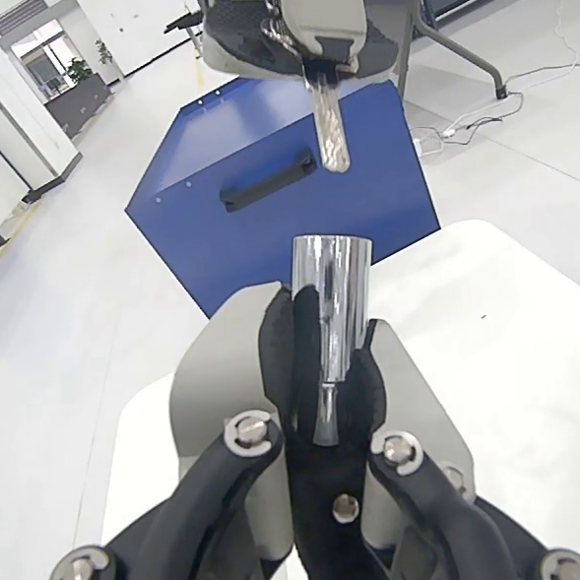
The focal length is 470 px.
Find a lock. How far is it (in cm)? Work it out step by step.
Position in the image: (329, 296)
Edges: (326, 444), (333, 234)
Span in the image = sqrt((333 - 326)^2 + (444 - 234)^2) = 210 px
Actual span: about 4.9 cm
Distance = focal length * actual span / span in the image = 470 * 4.9 / 210 = 11.0 cm
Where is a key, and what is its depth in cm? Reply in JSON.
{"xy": [329, 134], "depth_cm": 13.0}
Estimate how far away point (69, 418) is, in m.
1.885
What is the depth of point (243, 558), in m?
0.083
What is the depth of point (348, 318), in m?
0.111
